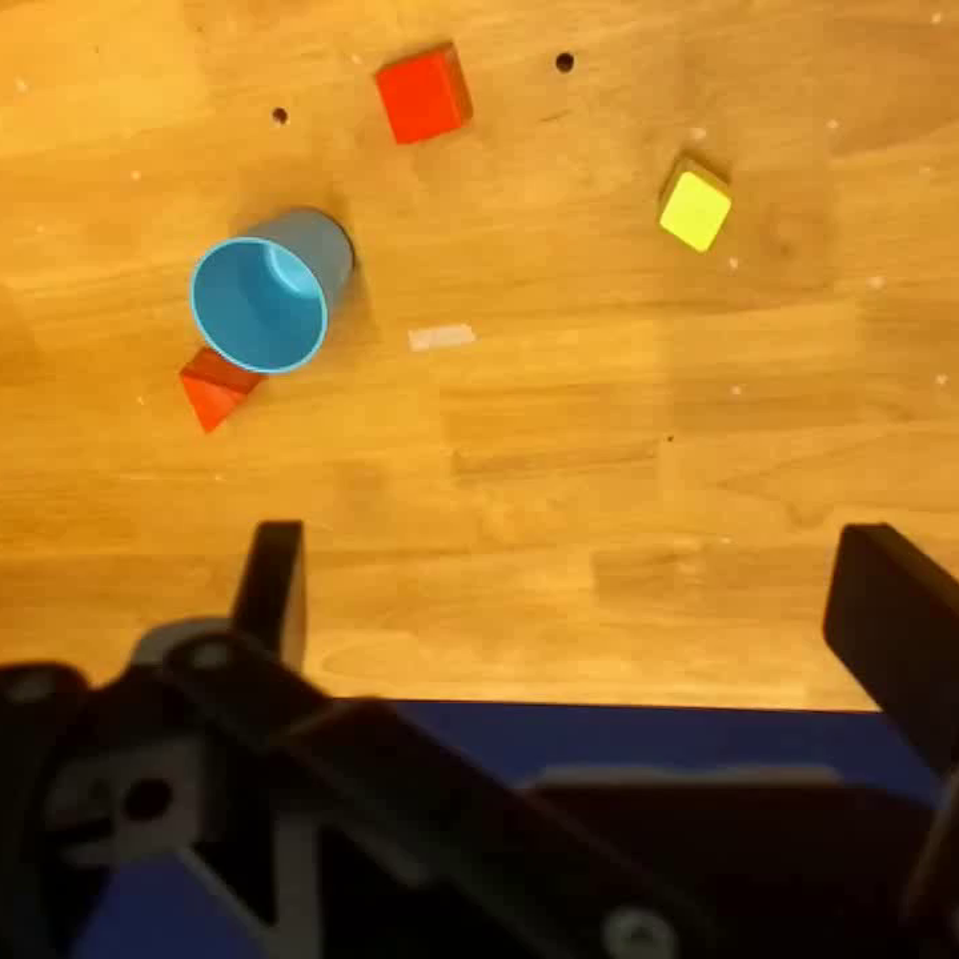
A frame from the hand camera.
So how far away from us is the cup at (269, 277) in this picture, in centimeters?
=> about 58 centimeters
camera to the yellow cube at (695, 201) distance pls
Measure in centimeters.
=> about 48 centimeters
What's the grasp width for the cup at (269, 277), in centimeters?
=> about 8 centimeters
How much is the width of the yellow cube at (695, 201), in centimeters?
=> about 3 centimeters
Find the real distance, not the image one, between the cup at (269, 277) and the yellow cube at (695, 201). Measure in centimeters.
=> about 25 centimeters
